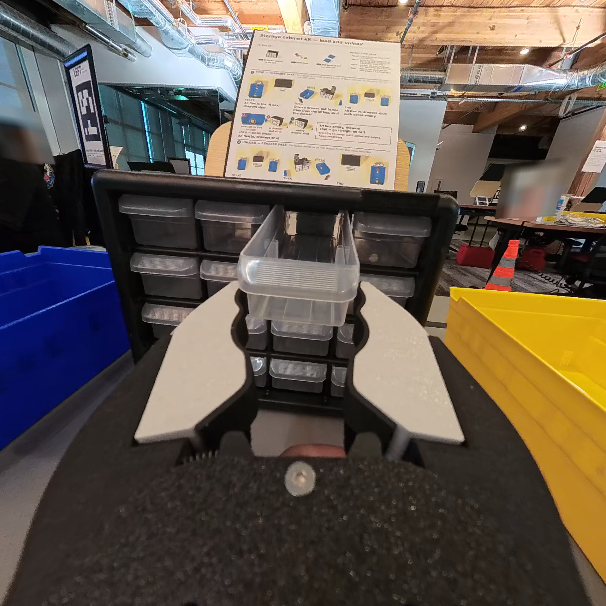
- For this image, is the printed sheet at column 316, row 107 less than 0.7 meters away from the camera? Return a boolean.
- True
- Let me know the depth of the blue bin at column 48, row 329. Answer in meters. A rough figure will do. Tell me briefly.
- About 0.22 meters.
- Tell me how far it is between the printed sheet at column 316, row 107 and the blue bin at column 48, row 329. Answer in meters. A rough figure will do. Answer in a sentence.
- I'd say 0.49 meters.
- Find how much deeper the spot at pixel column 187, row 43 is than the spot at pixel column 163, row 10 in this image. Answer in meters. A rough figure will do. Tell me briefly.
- by 0.54 meters
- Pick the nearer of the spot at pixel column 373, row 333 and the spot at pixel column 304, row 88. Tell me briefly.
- the spot at pixel column 373, row 333
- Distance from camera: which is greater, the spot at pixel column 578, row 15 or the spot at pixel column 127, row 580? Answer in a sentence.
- It would be the spot at pixel column 578, row 15.
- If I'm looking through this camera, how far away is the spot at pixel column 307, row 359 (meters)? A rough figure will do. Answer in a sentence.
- The spot at pixel column 307, row 359 sits about 0.24 meters away.
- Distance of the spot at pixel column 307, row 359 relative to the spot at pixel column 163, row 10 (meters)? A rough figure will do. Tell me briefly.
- Somewhere around 5.04 meters.
